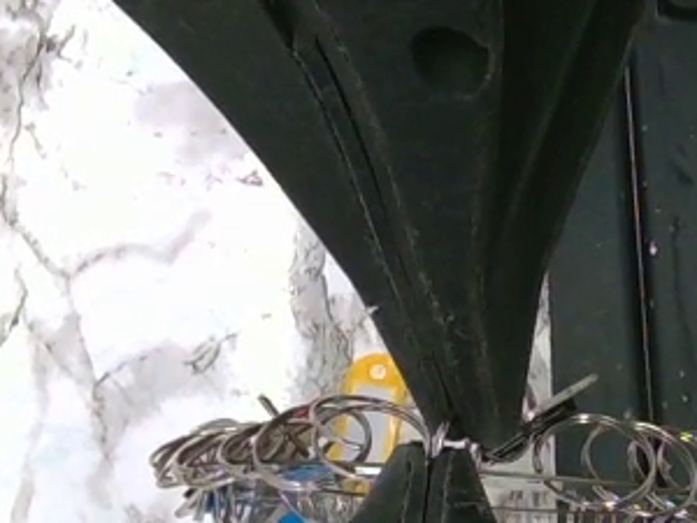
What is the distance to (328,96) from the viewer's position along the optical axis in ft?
0.346

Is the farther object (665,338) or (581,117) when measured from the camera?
(665,338)

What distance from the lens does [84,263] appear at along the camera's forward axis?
0.343 metres

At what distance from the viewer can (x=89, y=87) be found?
365 mm

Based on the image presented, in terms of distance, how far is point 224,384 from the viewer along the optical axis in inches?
12.81

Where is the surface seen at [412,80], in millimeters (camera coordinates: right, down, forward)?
(7, -19, 96)

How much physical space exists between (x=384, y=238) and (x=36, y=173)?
26.5cm

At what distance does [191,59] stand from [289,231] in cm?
23.6

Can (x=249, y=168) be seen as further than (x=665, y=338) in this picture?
Yes

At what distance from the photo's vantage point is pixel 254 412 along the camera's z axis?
32.2 cm

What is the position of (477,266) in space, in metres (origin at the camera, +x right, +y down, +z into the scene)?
(0.017, 0.001, 0.117)

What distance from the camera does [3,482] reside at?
12.62 inches

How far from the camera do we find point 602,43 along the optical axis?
133mm

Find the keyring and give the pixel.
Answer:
[654, 470]

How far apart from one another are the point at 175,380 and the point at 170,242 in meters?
0.051

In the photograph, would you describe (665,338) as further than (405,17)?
Yes

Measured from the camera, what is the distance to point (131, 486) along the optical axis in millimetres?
317

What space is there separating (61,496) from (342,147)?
0.807 feet
